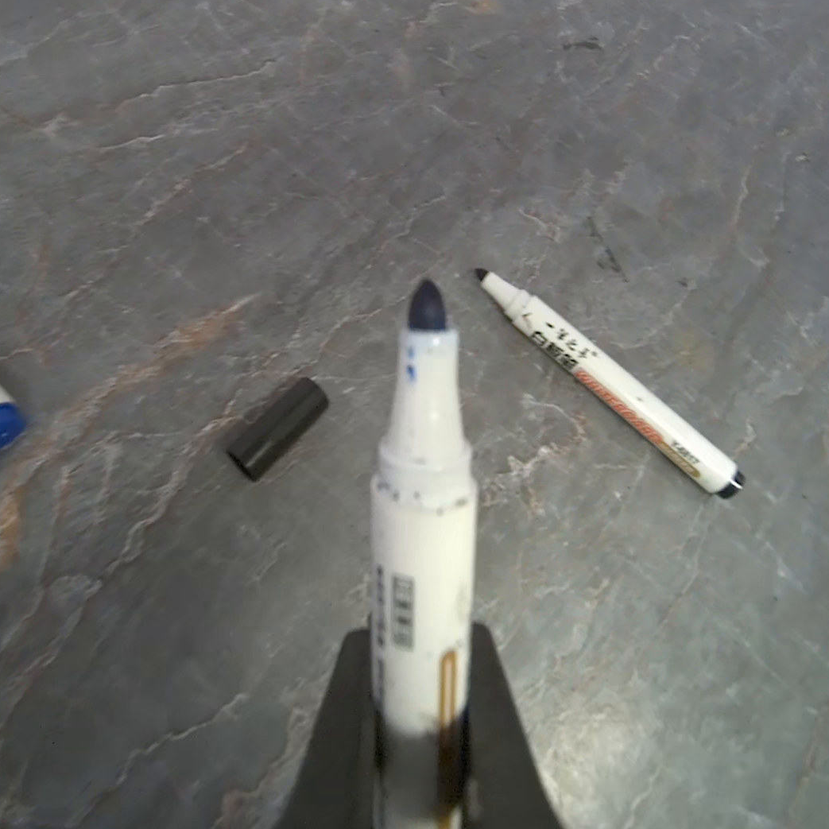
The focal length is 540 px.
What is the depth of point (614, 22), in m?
0.323
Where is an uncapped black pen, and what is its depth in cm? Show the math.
Location: (611, 383)
Endpoints: (475, 268), (738, 492)
Size in pixels = √((738 - 475)² + (492 - 268)²) = 345 px
Real size ≈ 12.6 cm
Distance = focal length × real size / size in pixels = 540 × 12.6 / 345 = 19.7 cm
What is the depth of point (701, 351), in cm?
23.8
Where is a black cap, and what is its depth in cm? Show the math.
Location: (277, 427)
Endpoints: (238, 467), (318, 386)
Size in pixels = √((318 - 238)² + (467 - 386)²) = 114 px
Real size ≈ 3.4 cm
Distance = focal length × real size / size in pixels = 540 × 3.4 / 114 = 16.1 cm
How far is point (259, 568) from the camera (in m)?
0.164
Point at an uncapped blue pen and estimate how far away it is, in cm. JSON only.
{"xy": [424, 518], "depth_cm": 5.9}
